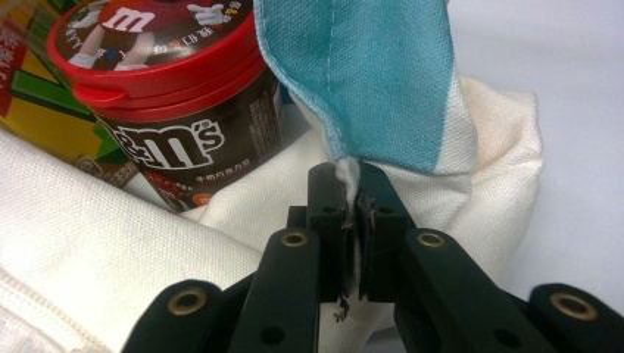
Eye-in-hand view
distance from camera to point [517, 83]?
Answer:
18.7 cm
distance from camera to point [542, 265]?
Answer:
12.1 cm
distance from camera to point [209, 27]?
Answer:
8.7 cm
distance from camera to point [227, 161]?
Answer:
11.0 cm
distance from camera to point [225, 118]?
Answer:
9.9 cm
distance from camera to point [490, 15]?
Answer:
23.3 cm
